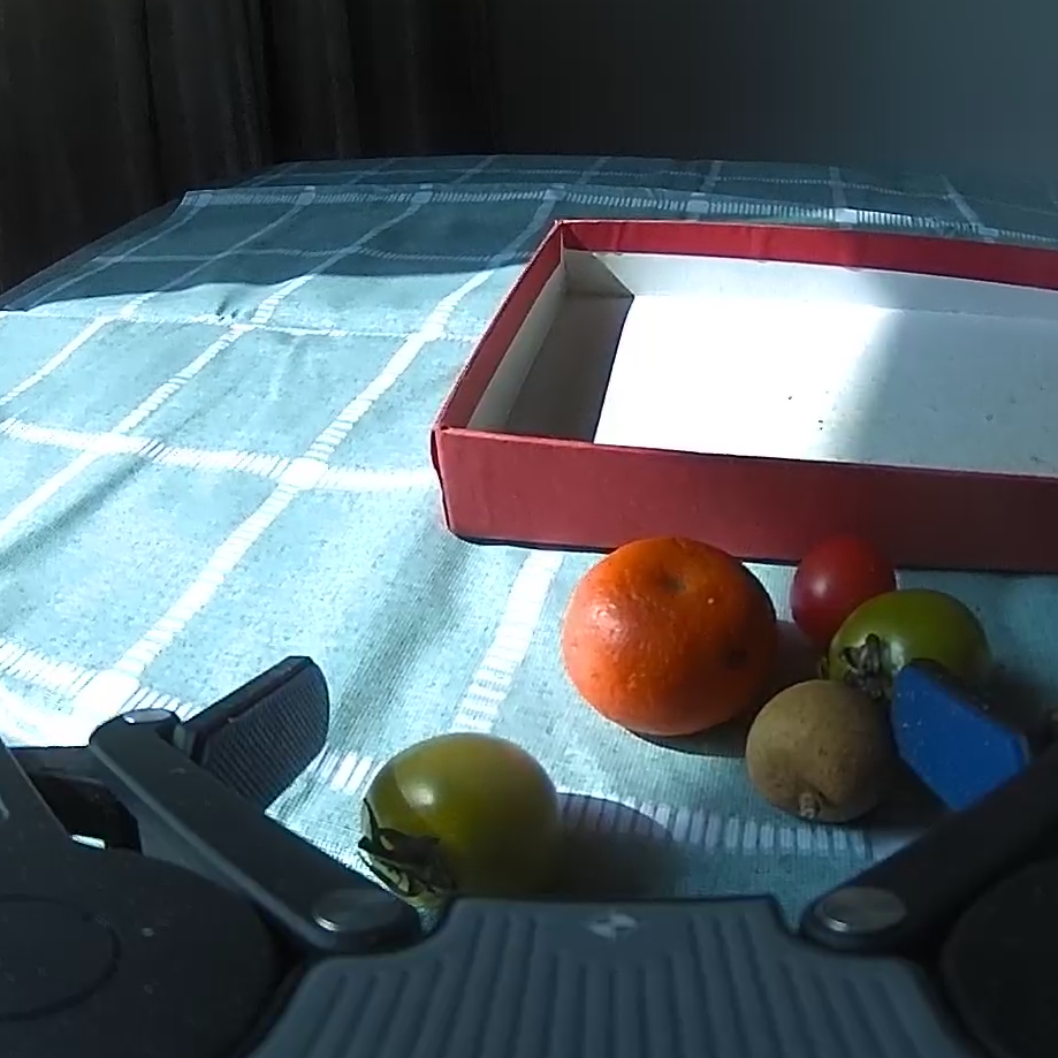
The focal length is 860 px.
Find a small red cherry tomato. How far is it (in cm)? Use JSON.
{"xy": [843, 585], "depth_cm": 18.9}
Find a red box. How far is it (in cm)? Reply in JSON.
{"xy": [912, 507], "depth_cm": 20.6}
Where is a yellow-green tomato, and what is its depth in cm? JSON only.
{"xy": [463, 812], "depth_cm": 12.5}
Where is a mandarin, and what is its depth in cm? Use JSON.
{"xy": [670, 633], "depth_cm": 16.5}
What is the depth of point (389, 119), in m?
1.151
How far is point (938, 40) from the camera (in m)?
1.013
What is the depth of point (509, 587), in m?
0.218
